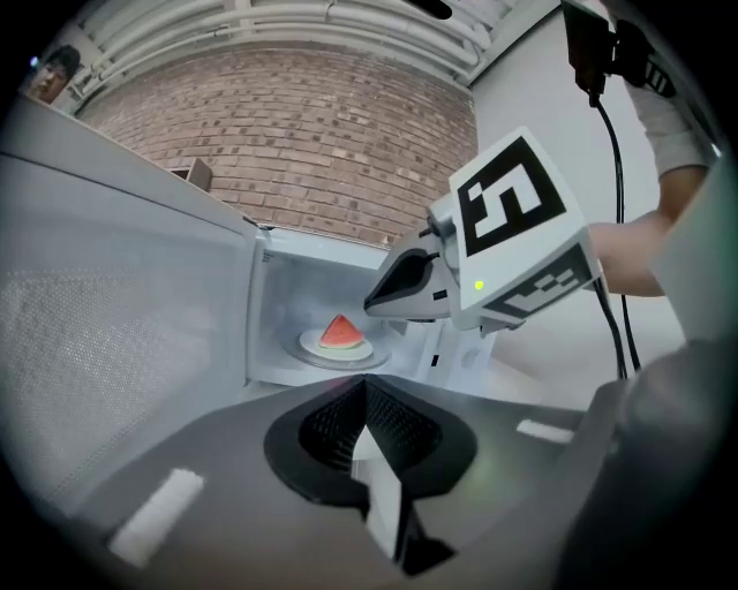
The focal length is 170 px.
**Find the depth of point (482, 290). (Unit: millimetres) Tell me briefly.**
Point (482, 290) lies at roughly 68 mm from the camera.

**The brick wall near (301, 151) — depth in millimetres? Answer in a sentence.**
The camera sees the brick wall near (301, 151) at a depth of 621 mm.

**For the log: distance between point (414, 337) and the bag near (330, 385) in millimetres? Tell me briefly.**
I can't see the bag here.

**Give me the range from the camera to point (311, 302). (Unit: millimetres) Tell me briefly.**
The depth at point (311, 302) is 503 mm.

